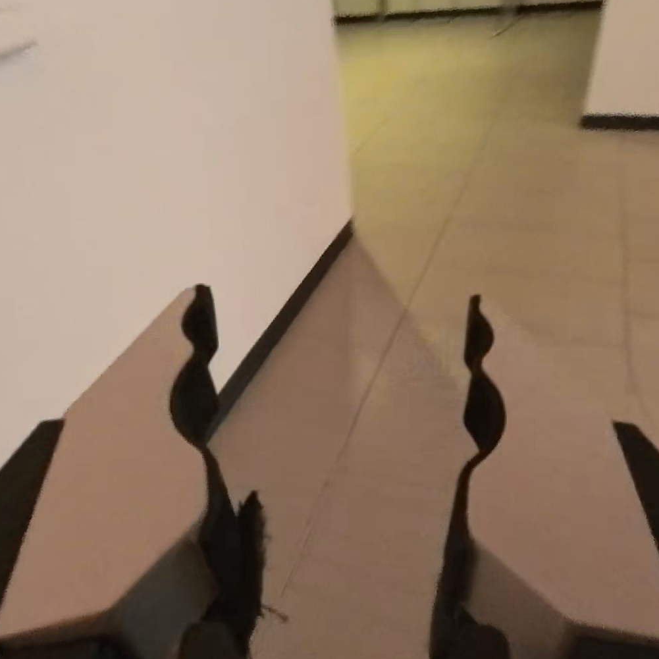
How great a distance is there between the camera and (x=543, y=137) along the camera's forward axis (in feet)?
8.65

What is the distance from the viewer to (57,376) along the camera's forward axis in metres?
0.85

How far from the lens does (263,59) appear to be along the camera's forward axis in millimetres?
1295

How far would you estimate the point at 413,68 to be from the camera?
3943mm

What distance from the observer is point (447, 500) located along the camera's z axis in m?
1.11

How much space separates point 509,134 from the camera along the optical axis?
106.83 inches

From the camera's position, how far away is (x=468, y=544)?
0.07 metres

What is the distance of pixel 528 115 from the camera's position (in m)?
2.89

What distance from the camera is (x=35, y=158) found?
0.76m
